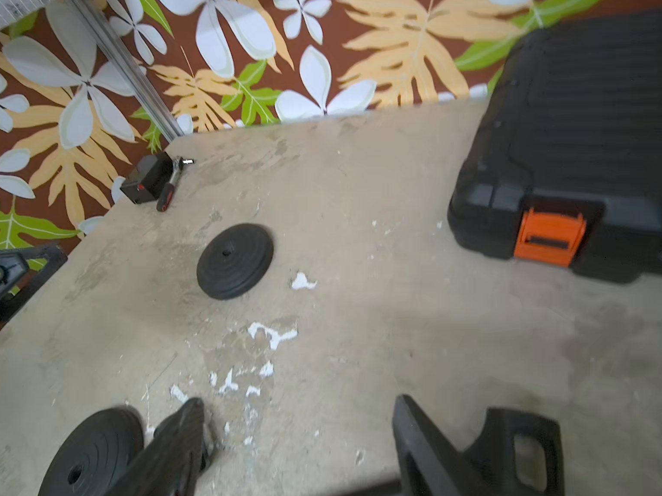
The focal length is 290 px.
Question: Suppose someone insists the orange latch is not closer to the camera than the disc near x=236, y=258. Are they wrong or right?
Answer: wrong

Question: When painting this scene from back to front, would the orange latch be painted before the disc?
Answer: no

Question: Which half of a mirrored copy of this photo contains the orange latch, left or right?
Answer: left

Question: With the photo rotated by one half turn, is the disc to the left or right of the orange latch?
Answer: right

